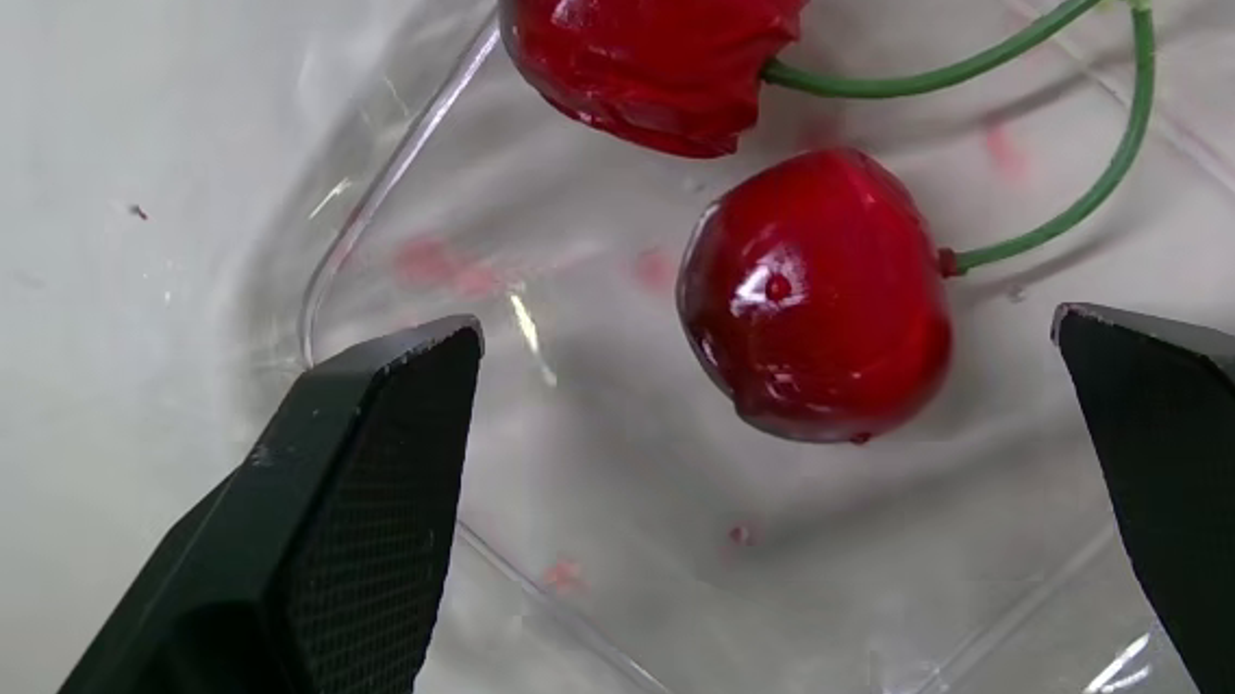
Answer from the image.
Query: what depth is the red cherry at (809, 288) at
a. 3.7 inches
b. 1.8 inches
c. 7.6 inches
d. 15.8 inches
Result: a
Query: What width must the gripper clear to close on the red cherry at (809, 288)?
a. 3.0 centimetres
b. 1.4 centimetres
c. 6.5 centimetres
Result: a
